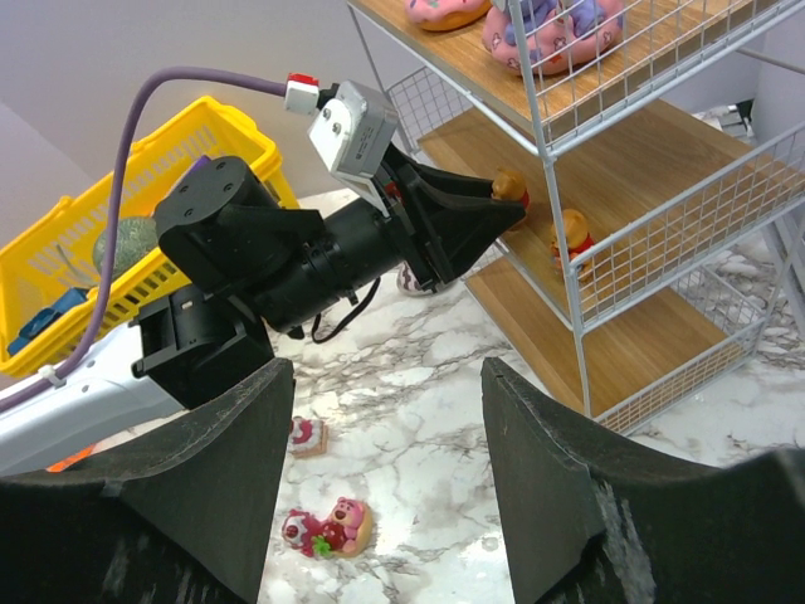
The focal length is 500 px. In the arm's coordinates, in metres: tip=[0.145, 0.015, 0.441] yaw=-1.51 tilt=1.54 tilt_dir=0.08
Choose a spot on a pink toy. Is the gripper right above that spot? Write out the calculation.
Pink toy: at (555, 34)
Where the gripper would land: (562, 586)
Gap right in the image ~ 0.079 m
Gap up in the image ~ 0.147 m
Image right, in the arm's axes = (cos(yaw), sin(yaw)) = (cos(-1.51), sin(-1.51)) = (0.061, -0.998)
Image up, in the arm's axes = (-sin(yaw), cos(yaw)) = (0.998, 0.061)
Move = gap right * image right + gap up * image up = 0.079 * (0.061, -0.998) + 0.147 * (0.998, 0.061) = (0.152, -0.070) m
New position = tip + move = (0.145, 0.015) + (0.152, -0.070) = (0.297, -0.055) m
Length of the move = sqrt(0.152**2 + (-0.070)**2) = 0.167 m
Lined up (within 0.02 m)? 0.167 >= 0.02, so no
